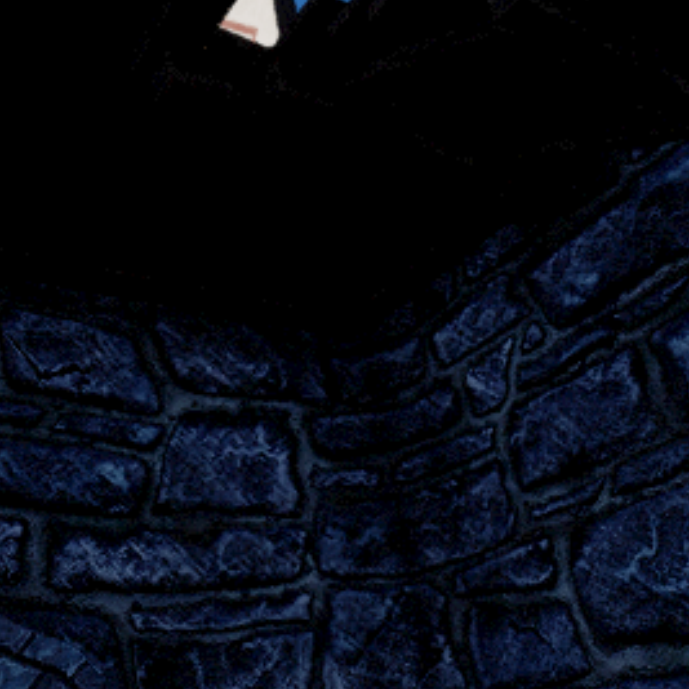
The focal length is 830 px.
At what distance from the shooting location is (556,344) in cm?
406

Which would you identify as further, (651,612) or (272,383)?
(272,383)

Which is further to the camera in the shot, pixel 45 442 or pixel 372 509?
pixel 372 509

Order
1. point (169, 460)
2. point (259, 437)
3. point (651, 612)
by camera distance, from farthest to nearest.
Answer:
point (259, 437) → point (169, 460) → point (651, 612)

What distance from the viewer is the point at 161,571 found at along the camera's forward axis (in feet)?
12.5

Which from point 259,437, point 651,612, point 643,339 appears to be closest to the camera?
point 651,612

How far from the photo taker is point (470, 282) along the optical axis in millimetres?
4615

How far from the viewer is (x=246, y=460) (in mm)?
4357

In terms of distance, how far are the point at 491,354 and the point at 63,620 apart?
2.43 meters

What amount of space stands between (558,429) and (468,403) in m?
0.64

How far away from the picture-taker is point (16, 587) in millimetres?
3421

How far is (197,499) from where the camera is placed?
4085 mm

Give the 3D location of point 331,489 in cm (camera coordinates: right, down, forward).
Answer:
(-7, 82, 459)

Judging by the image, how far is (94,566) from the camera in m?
3.64

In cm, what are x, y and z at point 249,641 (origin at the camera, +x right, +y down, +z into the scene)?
(-45, 141, 389)

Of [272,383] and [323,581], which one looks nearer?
[323,581]

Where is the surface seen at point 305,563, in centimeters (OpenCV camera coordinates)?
(-20, 115, 427)

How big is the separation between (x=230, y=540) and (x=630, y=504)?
6.27ft

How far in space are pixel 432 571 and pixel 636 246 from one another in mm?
2013

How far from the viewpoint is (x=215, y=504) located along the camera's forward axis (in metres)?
4.13

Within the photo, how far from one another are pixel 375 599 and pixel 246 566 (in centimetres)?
77

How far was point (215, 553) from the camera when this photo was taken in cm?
401

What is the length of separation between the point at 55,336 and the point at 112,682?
5.33ft
